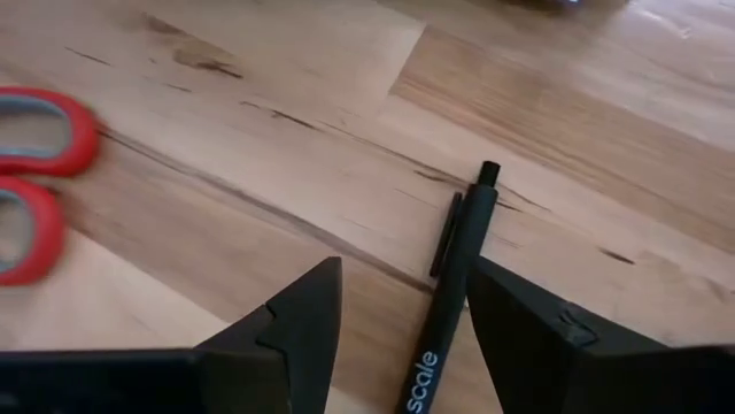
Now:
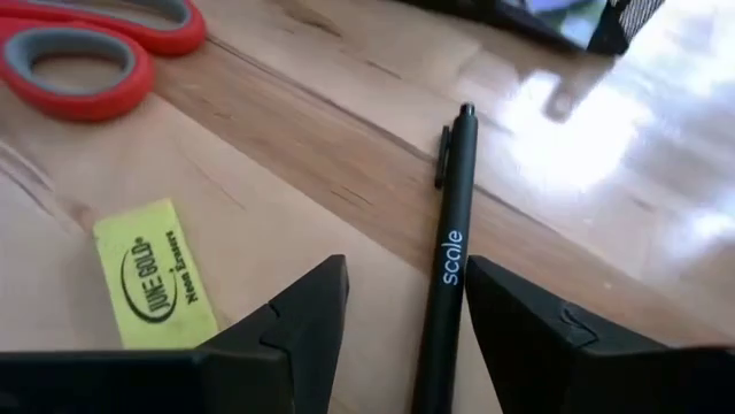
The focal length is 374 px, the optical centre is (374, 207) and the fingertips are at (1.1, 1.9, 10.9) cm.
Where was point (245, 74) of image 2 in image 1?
[148, 176]
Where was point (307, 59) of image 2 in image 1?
[207, 134]
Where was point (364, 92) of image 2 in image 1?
[272, 164]
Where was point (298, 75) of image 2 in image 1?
[200, 161]
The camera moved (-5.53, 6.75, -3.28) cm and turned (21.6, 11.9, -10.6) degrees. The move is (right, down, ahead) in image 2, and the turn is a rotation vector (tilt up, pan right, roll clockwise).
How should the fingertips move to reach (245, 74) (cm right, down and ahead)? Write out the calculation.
Same point in image 1: (148, 176)
Lens distortion: small
With the camera's turn undone = (148, 176) rotated by (-21.6, -11.9, 10.6) degrees = (16, 268)
Shift in x = 16 - 245 = -229 px
Pixels from centre = 16 - 374 = -358 px
Depth = (focal length * move right - pixels from centre * move ahead) / shift = (374 * (-5.53) - (-358) * (-3.28)) / (-229) = (-2068.22 - 1174.24) / (-229) = -3242.46 / (-229) = 14.2 cm
Right of the camera = (x - centre x) * depth / focal length = (245 - 374) * 14.2 / 374 = -4.9 cm
Down from the camera = (y - centre y) * depth / focal length = (74 - 207) * 14.2 / 374 = -5.0 cm
Offset = (right, down, depth) - fingertips = (-4.9, -5.0, 14.2) - (1.1, 1.9, 10.9) = (-6.0, -6.9, 3.3) cm
Would closing now pinch that exact spot? no
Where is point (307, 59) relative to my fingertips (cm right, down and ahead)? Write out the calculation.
Same point in image 1: (207, 134)
Lens distortion: small
With the camera's turn undone = (207, 134) rotated by (-21.6, -11.9, 10.6) degrees = (112, 236)
Shift in x = 112 - 307 = -195 px
Pixels from centre = 112 - 374 = -262 px
Depth = (focal length * move right - pixels from centre * move ahead) / shift = (374 * (-5.53) - (-262) * (-3.28)) / (-195) = (-2068.22 - 859.36) / (-195) = -2927.58 / (-195) = 15.0 cm
Right of the camera = (x - centre x) * depth / focal length = (307 - 374) * 15.0 / 374 = -2.7 cm
Down from the camera = (y - centre y) * depth / focal length = (59 - 207) * 15.0 / 374 = -5.9 cm
Offset = (right, down, depth) - fingertips = (-2.7, -5.9, 15.0) - (1.1, 1.9, 10.9) = (-3.8, -7.8, 4.1) cm
Would closing now pinch that exact spot? no
